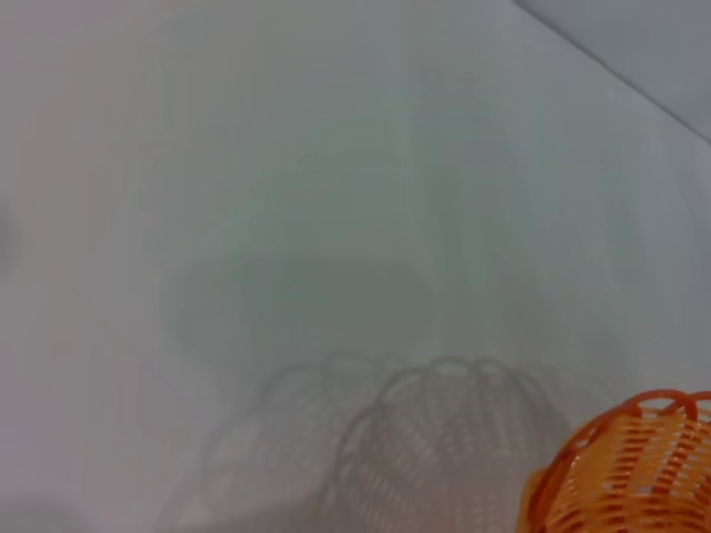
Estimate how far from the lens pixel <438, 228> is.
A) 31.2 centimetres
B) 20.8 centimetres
A
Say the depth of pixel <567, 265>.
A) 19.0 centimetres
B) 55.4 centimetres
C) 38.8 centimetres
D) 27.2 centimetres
C
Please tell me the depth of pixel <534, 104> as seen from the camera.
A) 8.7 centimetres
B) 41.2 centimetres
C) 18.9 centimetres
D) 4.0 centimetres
B
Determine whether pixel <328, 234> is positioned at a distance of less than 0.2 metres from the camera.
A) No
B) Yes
A
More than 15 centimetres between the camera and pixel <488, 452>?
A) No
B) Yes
B
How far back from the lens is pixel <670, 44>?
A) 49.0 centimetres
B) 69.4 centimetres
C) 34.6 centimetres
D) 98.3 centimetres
A
